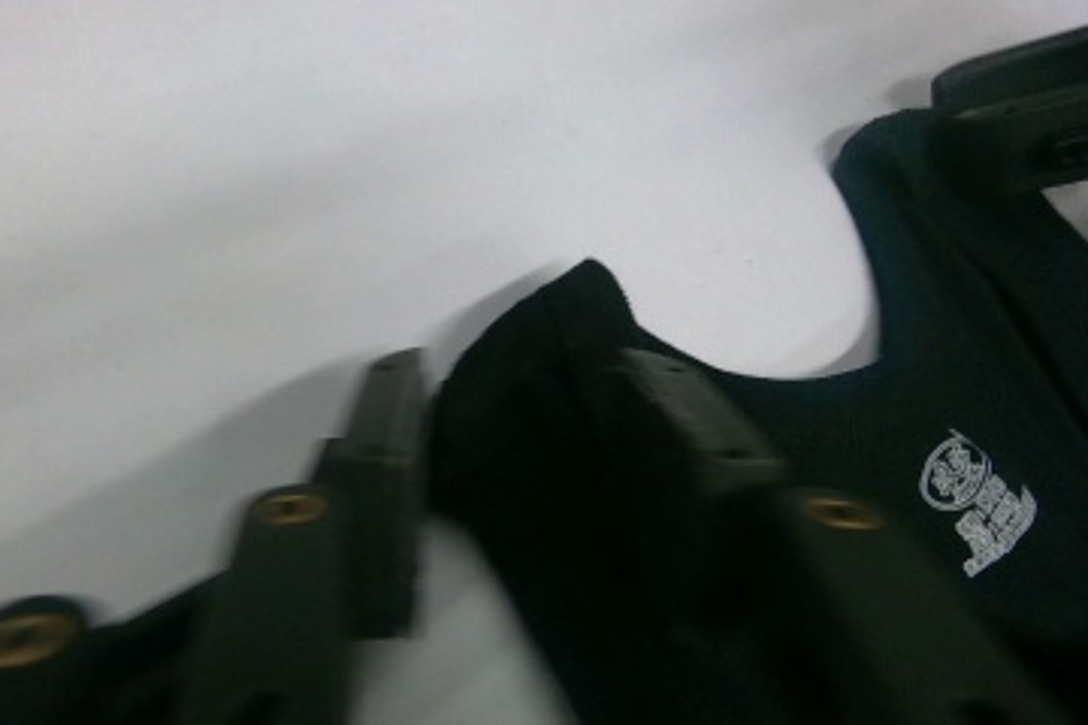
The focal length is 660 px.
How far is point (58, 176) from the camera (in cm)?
11.5
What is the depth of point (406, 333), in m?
0.12
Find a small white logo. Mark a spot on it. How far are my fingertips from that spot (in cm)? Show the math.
Where the fingertips would meet: pixel (521, 406), depth ≈ 11.4 cm
Small white logo: pixel (974, 505), depth ≈ 14.0 cm
Forward = object depth − fingertip depth = 14.0 − 11.4 = 2.6 cm
Right of the fingertips ≈ 10.0 cm
Down from the fingertips ≈ 2.3 cm
Total distance = √(forward² + right² + down²) = √(2.6² + 10.0² + 2.3²) = 10.6 cm
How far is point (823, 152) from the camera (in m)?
0.18
